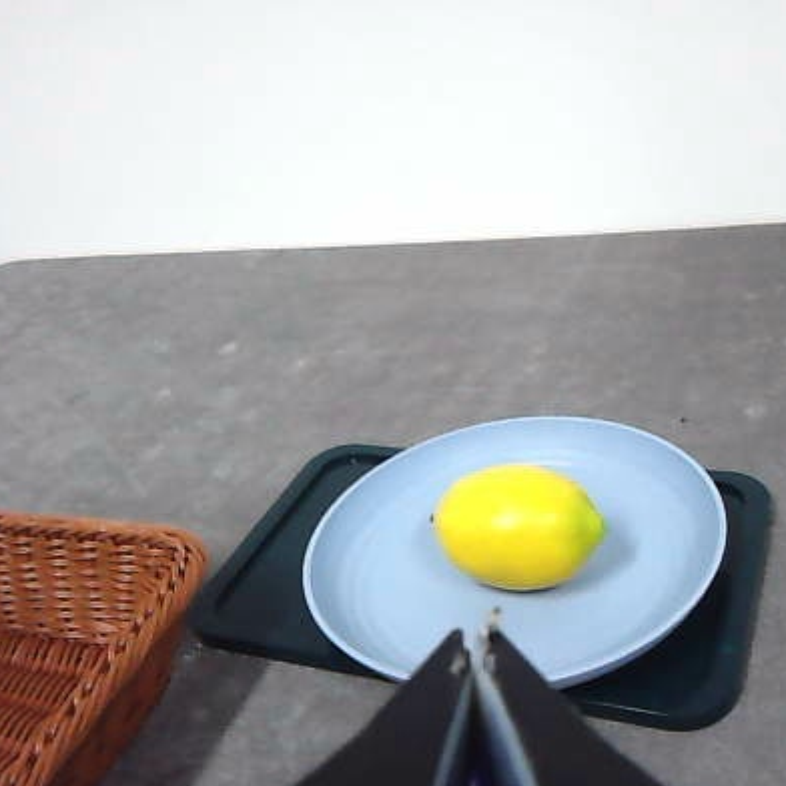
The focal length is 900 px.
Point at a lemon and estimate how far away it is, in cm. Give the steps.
Position in the image: (518, 526)
Endpoints: (434, 527), (604, 527)
Apparent size = 604 - 434 = 170 px
Physical size ≈ 7.6 cm
Distance from the camera = focal length · physical size / apparent size = 900 · 7.6 / 170 = 40.2 cm
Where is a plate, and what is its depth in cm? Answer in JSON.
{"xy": [660, 504], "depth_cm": 44.1}
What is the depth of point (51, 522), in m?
0.442
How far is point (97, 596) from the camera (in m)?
0.438
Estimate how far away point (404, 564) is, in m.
0.447
